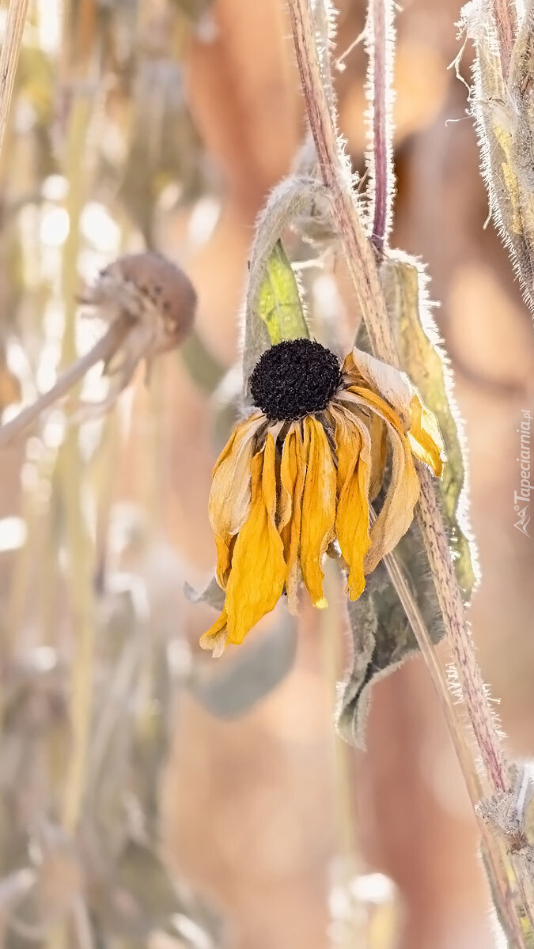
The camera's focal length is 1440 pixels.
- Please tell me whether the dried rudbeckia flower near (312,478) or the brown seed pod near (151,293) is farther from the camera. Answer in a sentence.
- Comparing the dried rudbeckia flower near (312,478) with the brown seed pod near (151,293), the object at greater depth is the brown seed pod.
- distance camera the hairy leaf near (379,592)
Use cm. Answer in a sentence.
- Relative to the camera, the hairy leaf near (379,592) sits at a depth of 24.9 centimetres.
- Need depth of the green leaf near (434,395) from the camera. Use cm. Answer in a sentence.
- The green leaf near (434,395) sits 24.7 centimetres from the camera.
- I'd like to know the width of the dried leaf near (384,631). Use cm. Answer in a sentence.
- The physical width of the dried leaf near (384,631) comes out to 1.5 centimetres.
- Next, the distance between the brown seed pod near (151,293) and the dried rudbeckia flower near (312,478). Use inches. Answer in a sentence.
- The direct distance between the brown seed pod near (151,293) and the dried rudbeckia flower near (312,478) works out to 4.0 inches.
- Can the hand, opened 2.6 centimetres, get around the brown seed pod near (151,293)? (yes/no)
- Yes
